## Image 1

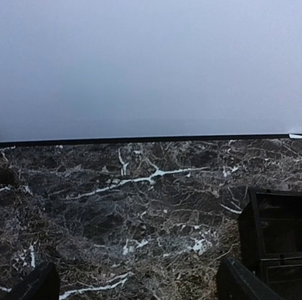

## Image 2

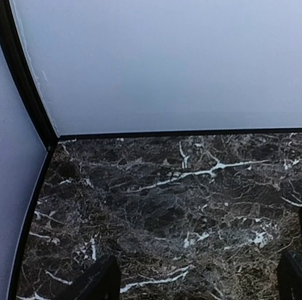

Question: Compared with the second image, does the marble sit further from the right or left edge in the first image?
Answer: right

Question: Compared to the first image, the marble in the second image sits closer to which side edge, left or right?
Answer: right

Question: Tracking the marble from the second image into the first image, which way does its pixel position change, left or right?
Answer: left

